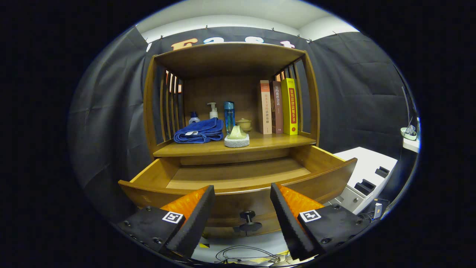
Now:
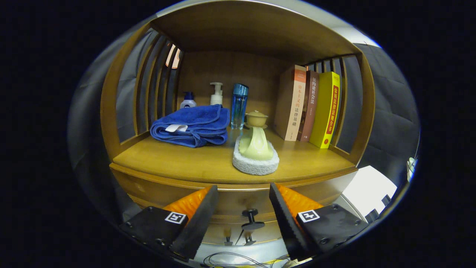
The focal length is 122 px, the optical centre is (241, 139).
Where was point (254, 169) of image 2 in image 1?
[234, 143]
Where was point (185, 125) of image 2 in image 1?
[196, 131]
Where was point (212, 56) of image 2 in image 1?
[204, 82]
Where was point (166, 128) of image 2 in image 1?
[185, 133]
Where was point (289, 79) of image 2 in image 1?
[259, 91]
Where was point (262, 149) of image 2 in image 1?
[237, 133]
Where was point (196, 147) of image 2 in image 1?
[204, 142]
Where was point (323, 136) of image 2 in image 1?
[289, 125]
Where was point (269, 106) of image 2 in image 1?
[252, 113]
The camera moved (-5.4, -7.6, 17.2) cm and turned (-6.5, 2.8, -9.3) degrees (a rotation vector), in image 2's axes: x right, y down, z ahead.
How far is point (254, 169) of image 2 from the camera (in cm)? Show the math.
In image 1: (234, 143)
Lens distortion: too large to triangulate
Depth by eye: about 17.1 cm
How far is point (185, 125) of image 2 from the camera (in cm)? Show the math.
In image 1: (196, 131)
Lens distortion: too large to triangulate
Depth by eye: about 24.3 cm
